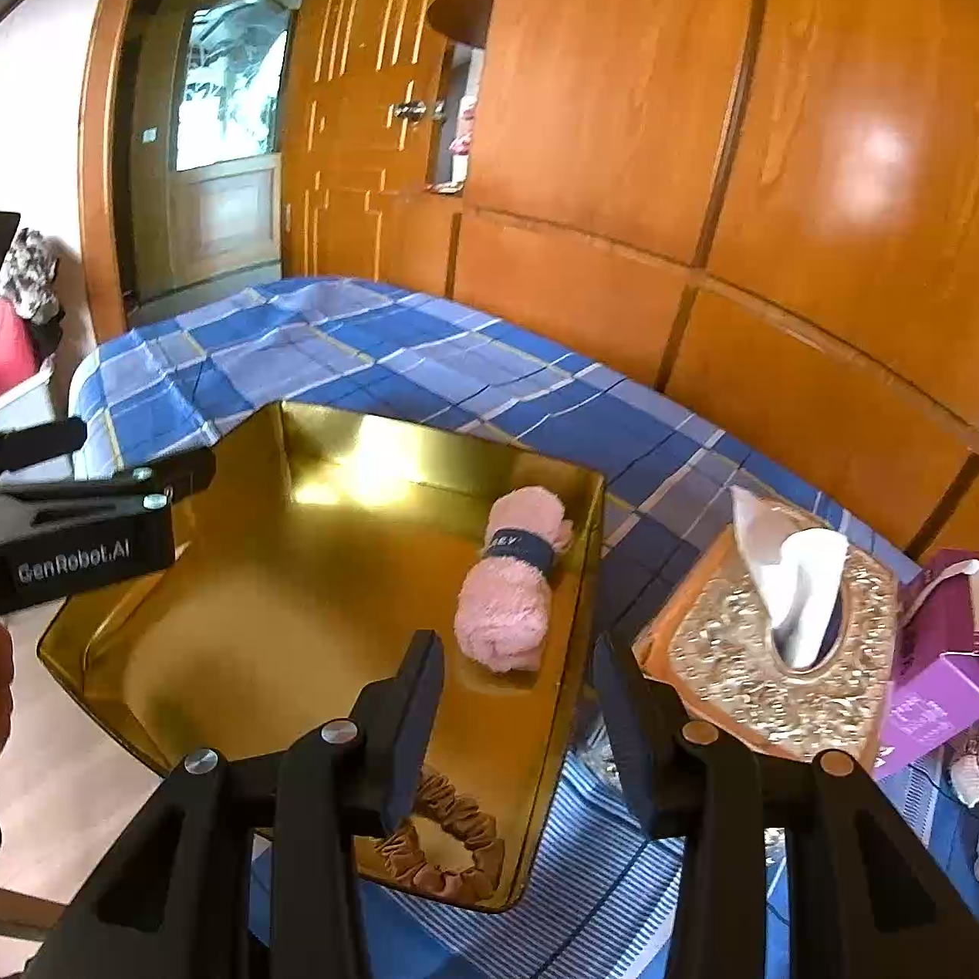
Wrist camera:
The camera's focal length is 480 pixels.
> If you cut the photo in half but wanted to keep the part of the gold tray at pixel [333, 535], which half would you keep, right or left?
left
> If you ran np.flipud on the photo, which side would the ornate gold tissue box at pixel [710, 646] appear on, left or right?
right
